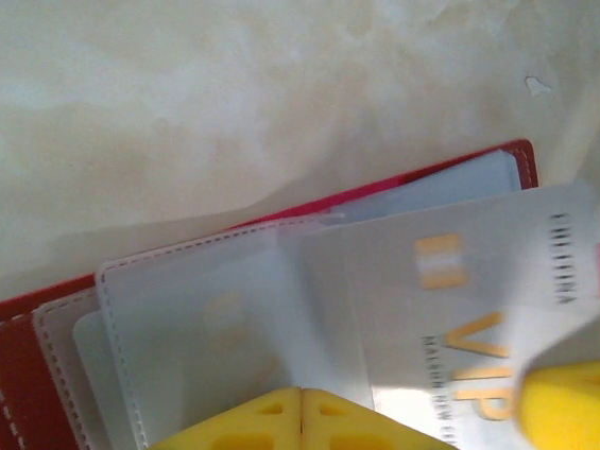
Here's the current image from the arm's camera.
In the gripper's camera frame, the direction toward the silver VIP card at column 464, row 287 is up.
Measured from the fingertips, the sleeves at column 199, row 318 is 3.3 cm away.
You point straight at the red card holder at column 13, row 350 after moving 5.0 cm left and 2.6 cm up.
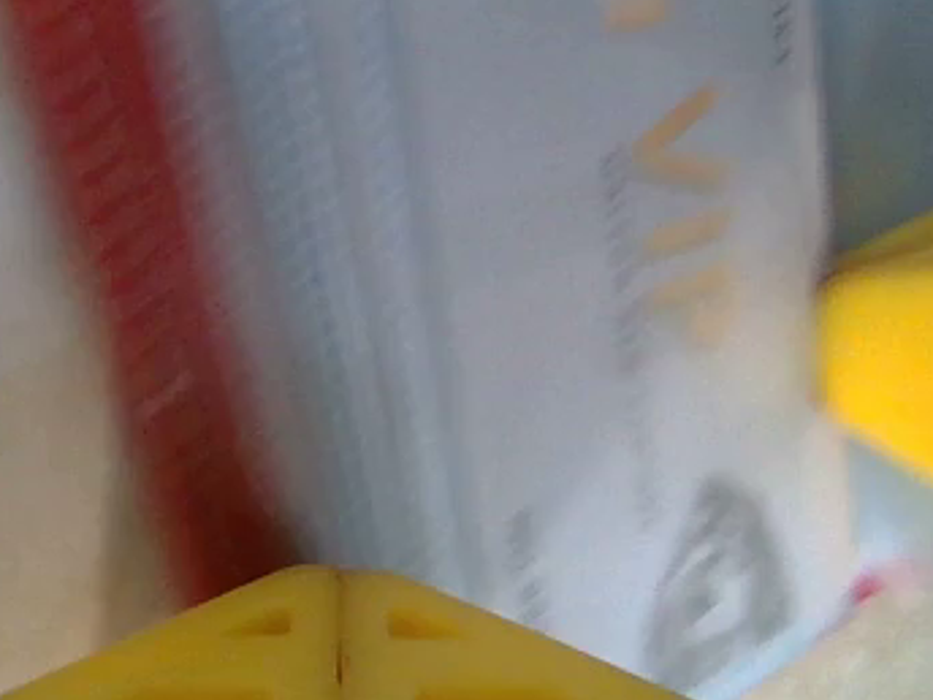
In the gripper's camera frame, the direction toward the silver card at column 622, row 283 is up.
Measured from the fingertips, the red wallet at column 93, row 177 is 4.5 cm away.
